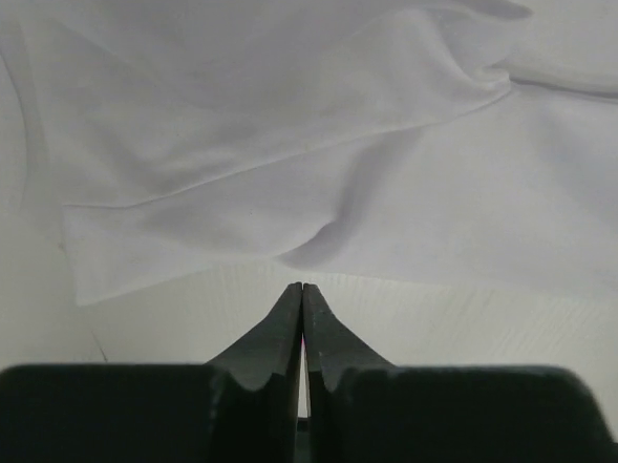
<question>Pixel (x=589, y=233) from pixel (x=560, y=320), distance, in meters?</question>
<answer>0.073 m</answer>
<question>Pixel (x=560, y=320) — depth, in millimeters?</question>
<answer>253 mm</answer>
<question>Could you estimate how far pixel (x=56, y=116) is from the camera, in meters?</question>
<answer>0.174 m</answer>
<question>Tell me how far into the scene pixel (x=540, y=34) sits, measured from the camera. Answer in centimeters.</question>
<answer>14.9 cm</answer>
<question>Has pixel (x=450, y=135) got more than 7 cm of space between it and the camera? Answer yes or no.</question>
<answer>Yes</answer>
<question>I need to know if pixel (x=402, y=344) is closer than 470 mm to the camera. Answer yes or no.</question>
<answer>Yes</answer>
